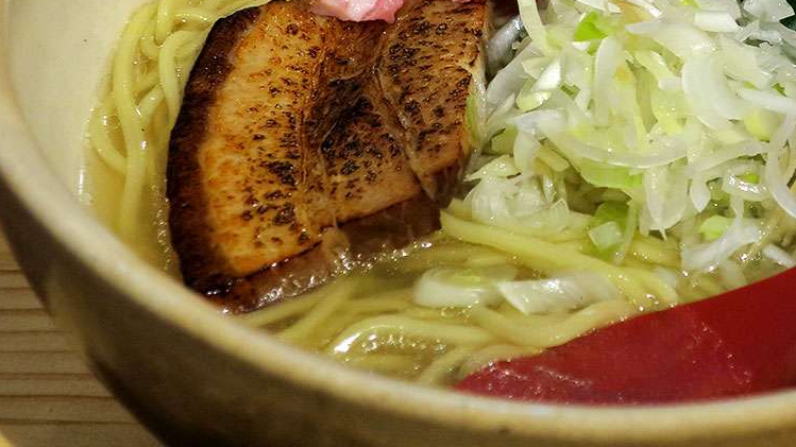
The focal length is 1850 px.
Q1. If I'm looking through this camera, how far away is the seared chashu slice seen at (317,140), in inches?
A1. 10.2

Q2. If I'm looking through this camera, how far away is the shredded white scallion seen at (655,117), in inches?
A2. 10.0

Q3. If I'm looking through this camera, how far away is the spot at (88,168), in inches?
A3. 10.3

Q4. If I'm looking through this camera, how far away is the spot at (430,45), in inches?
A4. 10.5

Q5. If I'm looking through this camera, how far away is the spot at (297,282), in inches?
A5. 9.7

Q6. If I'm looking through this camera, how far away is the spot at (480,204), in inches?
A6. 10.0

